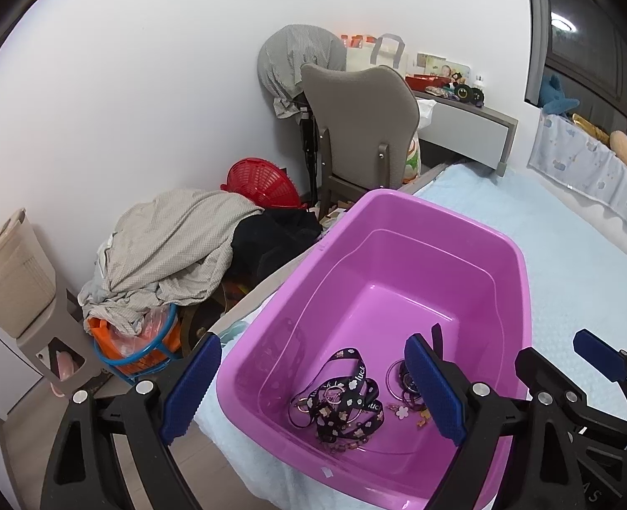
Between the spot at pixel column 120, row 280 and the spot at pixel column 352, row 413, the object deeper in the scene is the spot at pixel column 120, row 280.
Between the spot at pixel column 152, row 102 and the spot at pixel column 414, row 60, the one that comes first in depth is the spot at pixel column 152, row 102.
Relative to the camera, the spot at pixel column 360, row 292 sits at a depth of 0.44 m.
